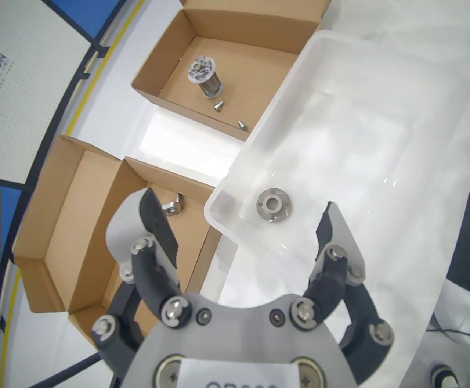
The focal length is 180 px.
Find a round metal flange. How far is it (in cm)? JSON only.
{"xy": [273, 204], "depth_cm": 27.0}
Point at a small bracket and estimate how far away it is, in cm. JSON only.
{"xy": [172, 207], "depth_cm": 32.2}
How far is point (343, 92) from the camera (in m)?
0.282
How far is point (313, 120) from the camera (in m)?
0.290
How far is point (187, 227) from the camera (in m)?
0.323
